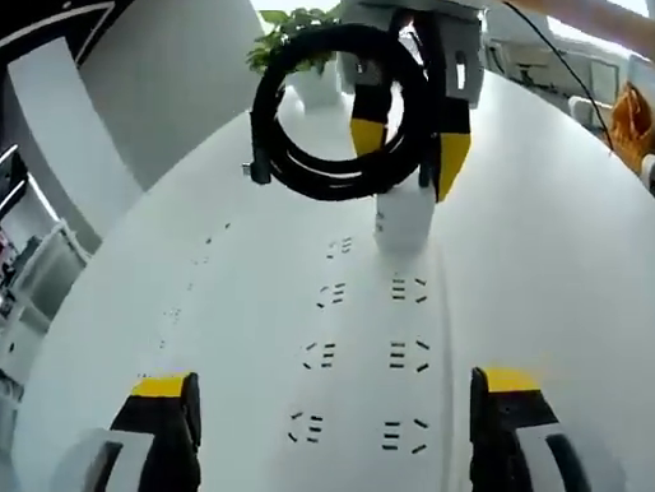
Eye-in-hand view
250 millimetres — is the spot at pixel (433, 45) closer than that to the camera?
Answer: yep
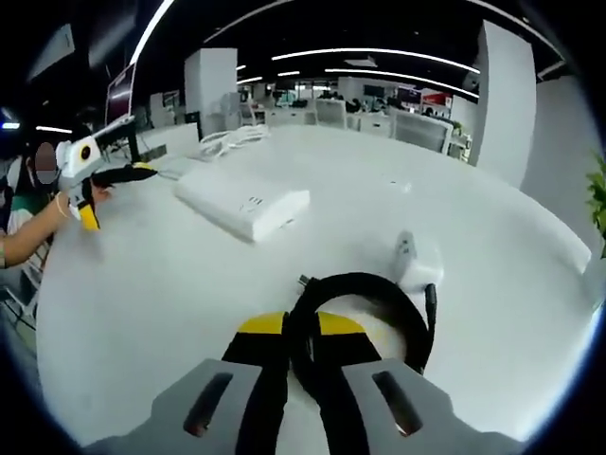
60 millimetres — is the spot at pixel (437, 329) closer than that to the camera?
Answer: nope
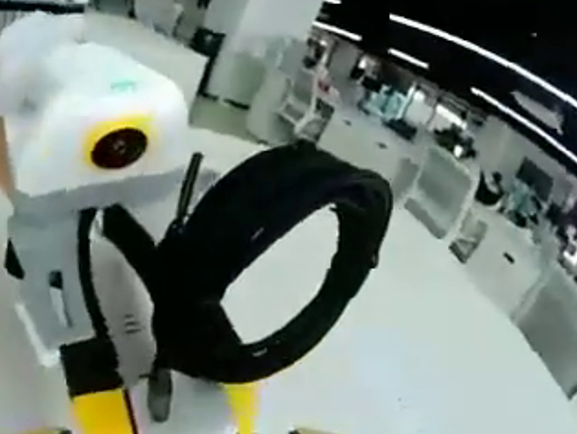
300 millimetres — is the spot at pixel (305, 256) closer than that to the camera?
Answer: nope
